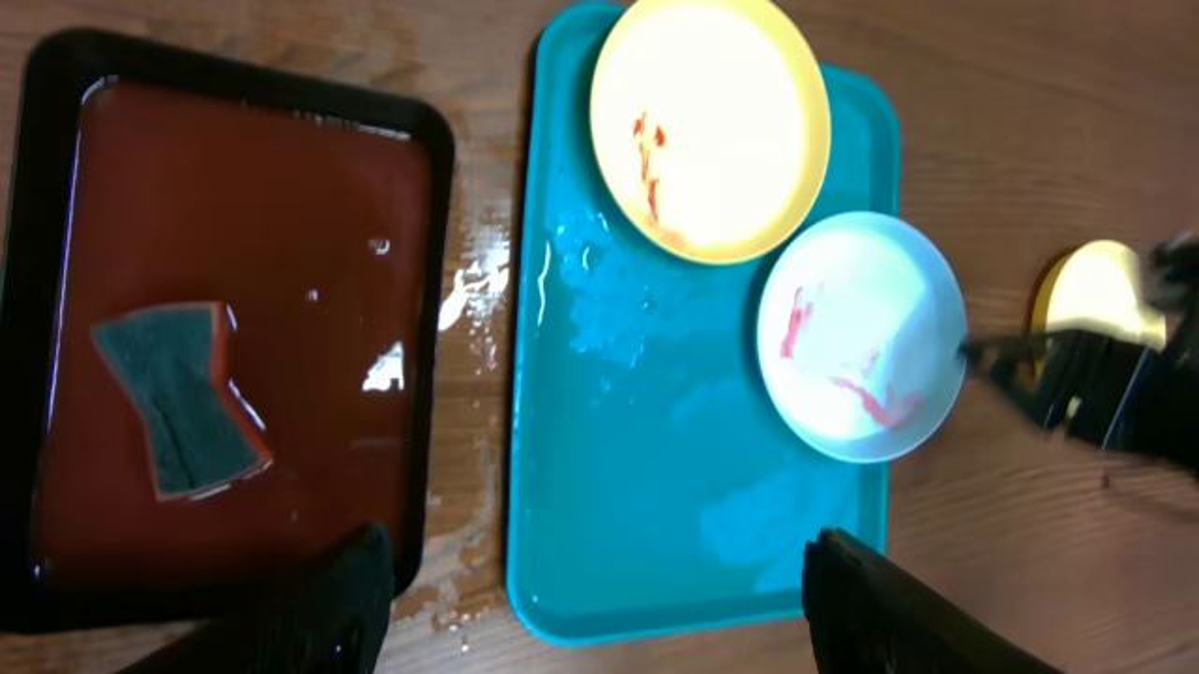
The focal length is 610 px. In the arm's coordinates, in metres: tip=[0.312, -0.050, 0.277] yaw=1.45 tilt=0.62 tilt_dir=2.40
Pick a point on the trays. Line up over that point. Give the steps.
Trays: at (559, 375)
Where the gripper would land: (416, 409)
Error right in the image: about 0.088 m
Error up in the image: about 0.019 m
Image right, in the arm's axes = (cos(yaw), sin(yaw)) = (cos(1.45), sin(1.45)) = (0.121, 0.993)
Image up, in the arm's axes = (-sin(yaw), cos(yaw)) = (-0.993, 0.121)
Move = error right * image right + error up * image up = 0.088 * (0.121, 0.993) + 0.019 * (-0.993, 0.121) = (-0.008, 0.090) m
Goal = tip + move = (0.312, -0.050) + (-0.008, 0.090) = (0.304, 0.040) m
Length of the move = sqrt((-0.008)^2 + 0.090^2) = 0.090 m
Lined up to begin with (within 0.02 m)? 0.090 >= 0.02, so no
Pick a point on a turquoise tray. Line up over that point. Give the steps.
Turquoise tray: at (637, 467)
Where the gripper would land: (416, 409)
Error right in the image: about 0.145 m
Error up in the image: about -0.044 m
Image right, in the arm's axes = (cos(yaw), sin(yaw)) = (cos(1.45), sin(1.45)) = (0.121, 0.993)
Image up, in the arm's axes = (-sin(yaw), cos(yaw)) = (-0.993, 0.121)
Move = error right * image right + error up * image up = 0.145 * (0.121, 0.993) + (-0.044) * (-0.993, 0.121) = (0.061, 0.139) m
Goal = tip + move = (0.312, -0.050) + (0.061, 0.139) = (0.373, 0.089) m
Length of the move = sqrt(0.061^2 + 0.139^2) = 0.152 m
Lined up to begin with (within 0.02 m)? 0.152 >= 0.02, so no
